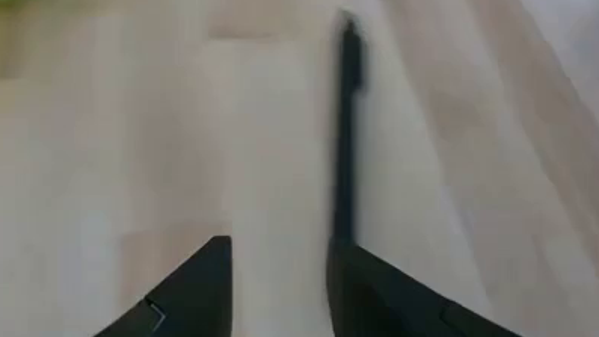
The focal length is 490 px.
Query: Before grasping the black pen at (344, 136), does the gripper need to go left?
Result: No
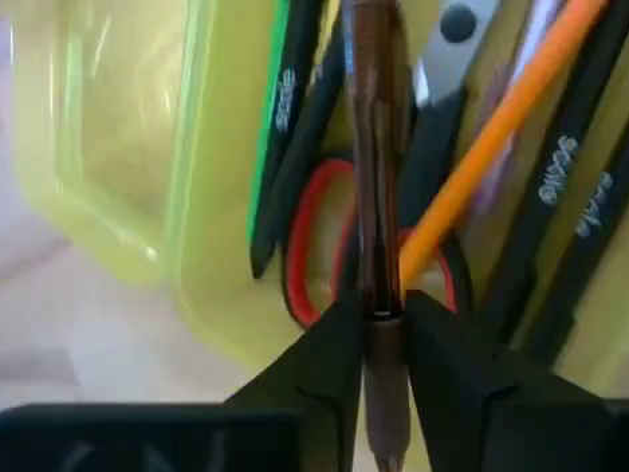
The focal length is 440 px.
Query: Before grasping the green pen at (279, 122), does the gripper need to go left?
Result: Yes
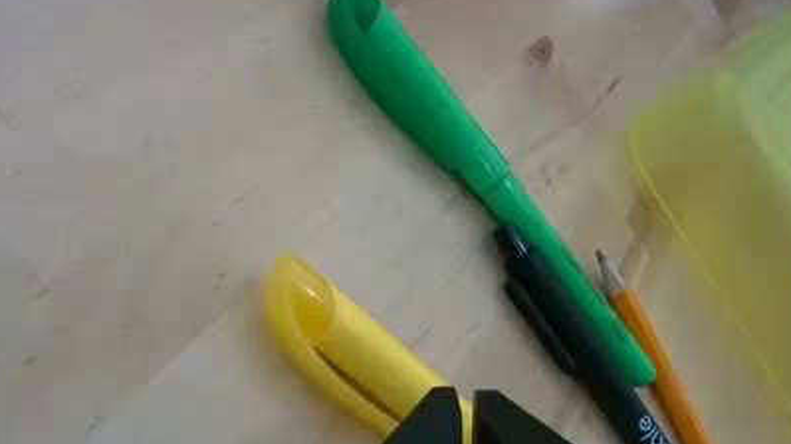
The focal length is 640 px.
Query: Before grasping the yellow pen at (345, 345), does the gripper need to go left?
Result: Yes
